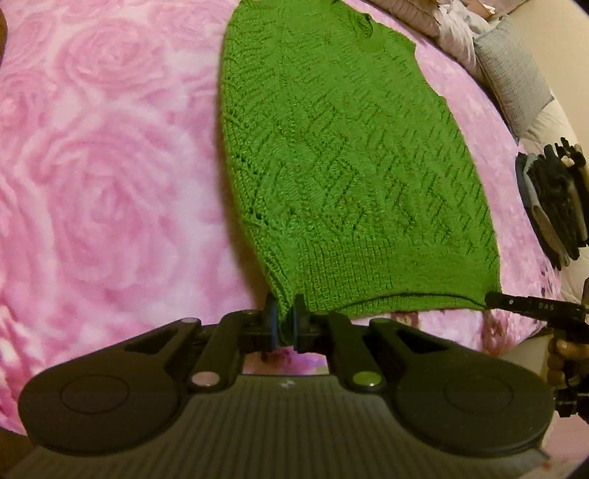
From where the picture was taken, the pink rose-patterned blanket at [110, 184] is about 0.156 m away.
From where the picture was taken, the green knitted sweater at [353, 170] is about 0.237 m away.
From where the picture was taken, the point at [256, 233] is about 0.159 m away.
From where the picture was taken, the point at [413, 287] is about 0.227 m away.
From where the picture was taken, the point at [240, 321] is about 0.096 m away.
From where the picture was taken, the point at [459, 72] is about 0.651 m away.
